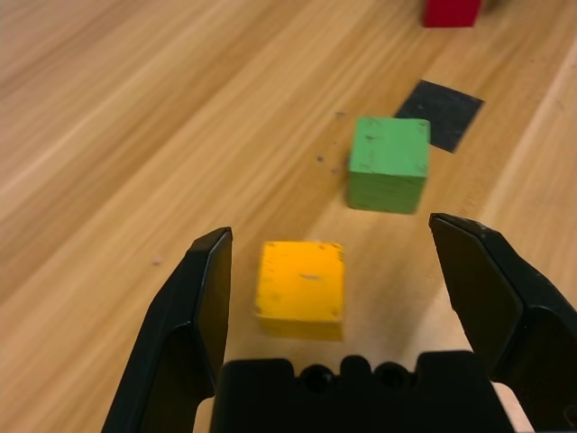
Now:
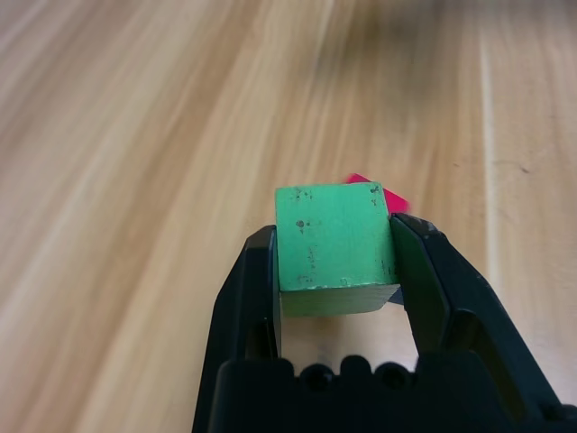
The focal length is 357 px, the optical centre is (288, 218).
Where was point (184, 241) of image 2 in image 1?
[271, 65]
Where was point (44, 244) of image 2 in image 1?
[168, 46]
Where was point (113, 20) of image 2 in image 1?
out of view
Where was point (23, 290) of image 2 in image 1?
[145, 71]
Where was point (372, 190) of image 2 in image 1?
moved
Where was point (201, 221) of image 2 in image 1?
[289, 56]
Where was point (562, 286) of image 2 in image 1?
out of view
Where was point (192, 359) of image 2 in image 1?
[247, 138]
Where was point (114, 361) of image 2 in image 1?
[191, 126]
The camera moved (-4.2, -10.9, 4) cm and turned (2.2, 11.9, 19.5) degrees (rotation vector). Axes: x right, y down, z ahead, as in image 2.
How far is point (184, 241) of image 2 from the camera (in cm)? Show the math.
Same point in image 1: (271, 65)
Lens distortion: small
With the camera's turn undone = (271, 65) rotated by (-2.2, -11.9, -19.5) degrees = (147, 102)
Shift in y = 102 − 241 = -139 px
Pixels from centre = 102 − 218 = -116 px
Depth = (focal length × move down − pixels from centre × move ahead) / shift = (357 × (-10.9) − (-116) × 4) / (-139) = (-3891.3 − (-464)) / (-139) = -3427.3 / (-139) = 24.7 cm
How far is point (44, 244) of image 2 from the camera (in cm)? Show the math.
Same point in image 1: (168, 46)
Lens distortion: small
With the camera's turn undone = (168, 46) rotated by (-2.2, -11.9, -19.5) degrees = (26, 111)
Shift in y = 111 − 244 = -133 px
Pixels from centre = 111 − 218 = -107 px
Depth = (focal length × move down − pixels from centre × move ahead) / shift = (357 × (-10.9) − (-107) × 4) / (-133) = (-3891.3 − (-428)) / (-133) = -3463.3 / (-133) = 26.0 cm
